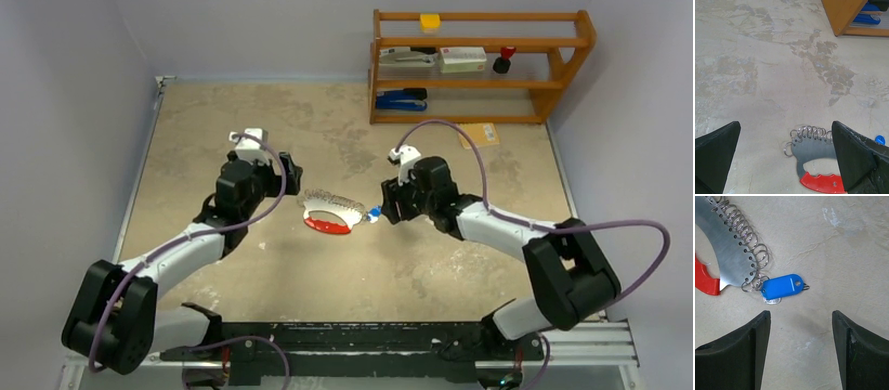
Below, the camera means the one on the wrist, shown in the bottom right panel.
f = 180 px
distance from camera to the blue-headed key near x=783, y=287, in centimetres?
19.3 centimetres

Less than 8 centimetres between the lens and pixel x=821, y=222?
nope

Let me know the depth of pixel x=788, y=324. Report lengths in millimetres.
199 millimetres

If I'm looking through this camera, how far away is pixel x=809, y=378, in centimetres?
19.6 centimetres

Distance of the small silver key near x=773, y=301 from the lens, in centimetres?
20.1 centimetres

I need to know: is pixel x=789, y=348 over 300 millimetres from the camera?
nope

